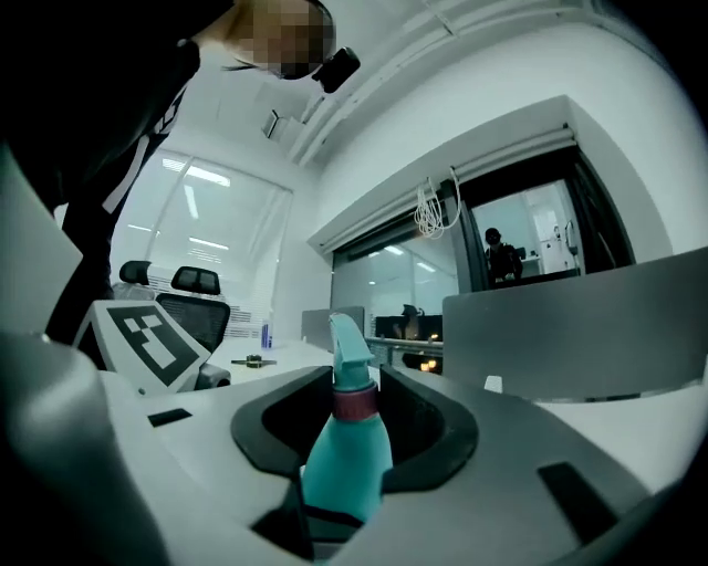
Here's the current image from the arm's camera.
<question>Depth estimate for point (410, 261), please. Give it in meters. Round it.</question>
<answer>It's about 1.33 m away.</answer>
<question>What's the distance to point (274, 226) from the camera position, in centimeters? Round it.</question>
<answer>Somewhere near 158 cm.</answer>
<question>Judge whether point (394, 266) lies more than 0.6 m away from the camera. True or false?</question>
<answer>True</answer>
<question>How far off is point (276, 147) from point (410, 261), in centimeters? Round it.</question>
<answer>The distance is about 210 cm.</answer>
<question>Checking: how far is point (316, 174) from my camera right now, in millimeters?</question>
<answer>Around 1906 mm.</answer>
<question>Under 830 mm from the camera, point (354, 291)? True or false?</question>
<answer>False</answer>
